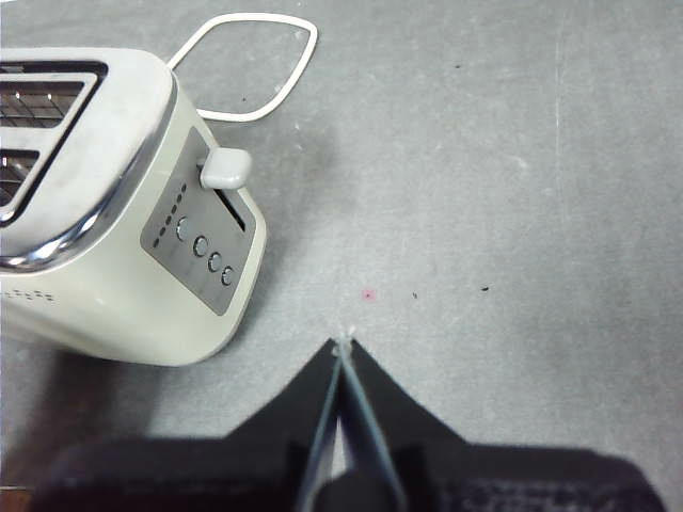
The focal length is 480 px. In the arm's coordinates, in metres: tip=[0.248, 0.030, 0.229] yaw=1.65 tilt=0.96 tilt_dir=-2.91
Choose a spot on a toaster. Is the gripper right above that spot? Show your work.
Toaster: pixel (133, 226)
Spot straight below the gripper: (412, 472)
Offset right in the image ≈ -0.122 m
Offset up in the image ≈ 0.092 m
Image right, in the arm's axes = (cos(yaw), sin(yaw)) = (cos(1.65), sin(1.65)) = (-0.079, 0.997)
Image up, in the arm's axes = (-sin(yaw), cos(yaw)) = (-0.997, -0.079)
Move = offset right × image right + offset up × image up = -0.122 × (-0.079, 0.997) + 0.092 × (-0.997, -0.079) = (-0.082, -0.129) m
New position = tip + move = (0.248, 0.030) + (-0.082, -0.129) = (0.166, -0.099) m
Distance to move = √((-0.082)² + (-0.129)²) = 0.153 m
Lined up (within 0.02 m)? 0.153 ≥ 0.02, so no
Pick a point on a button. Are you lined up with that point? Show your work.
Button: pixel (200, 244)
Spot straight below the gripper: (412, 472)
Offset right in the image ≈ -0.114 m
Offset up in the image ≈ 0.114 m
Image right, in the arm's axes = (cos(yaw), sin(yaw)) = (cos(1.65), sin(1.65)) = (-0.079, 0.997)
Image up, in the arm's axes = (-sin(yaw), cos(yaw)) = (-0.997, -0.079)
Move = offset right × image right + offset up × image up = -0.114 × (-0.079, 0.997) + 0.114 × (-0.997, -0.079) = (-0.105, -0.123) m
New position = tip + move = (0.248, 0.030) + (-0.105, -0.123) = (0.143, -0.093) m
Distance to move = √((-0.105)² + (-0.123)²) = 0.162 m
Lined up (within 0.02 m)? 0.162 ≥ 0.02, so no
